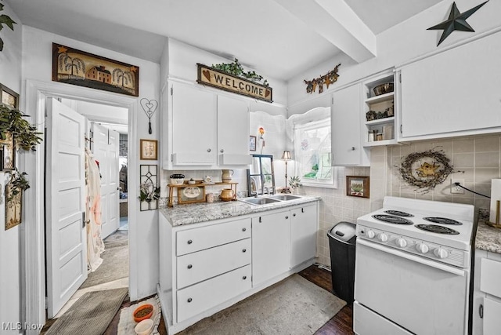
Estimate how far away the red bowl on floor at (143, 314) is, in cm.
186.2
